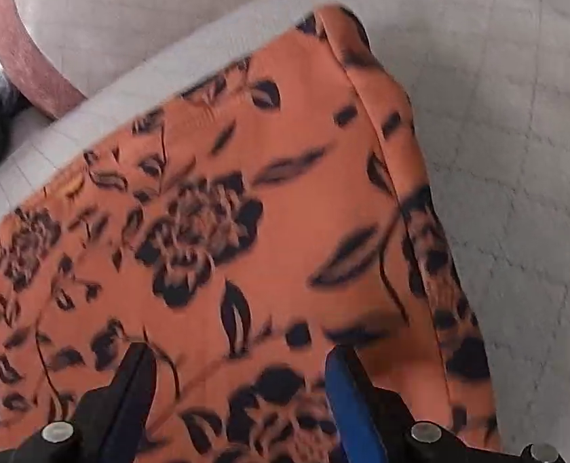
### Taking the surface at (x=132, y=272) as the reference, how far behind it is the surface at (x=47, y=11) in depth?
The surface at (x=47, y=11) sits deeper in the scene than the surface at (x=132, y=272), by 7.0 in.

### the depth at the surface at (x=245, y=384)?
The camera is separated from the surface at (x=245, y=384) by 5.8 in.

### If you stretched a string from the surface at (x=62, y=58) straight to the surface at (x=186, y=152), how long would it be?
distance from the surface at (x=62, y=58) to the surface at (x=186, y=152) is roughly 12.7 in

### the camera and the surface at (x=62, y=58) more than 9 in apart? Yes or no?
Yes.

### I need to know which is nearer the camera, the surface at (x=72, y=250) or the surface at (x=132, y=323).
Of the surface at (x=72, y=250) and the surface at (x=132, y=323), the one in front from the camera's view is the surface at (x=132, y=323).

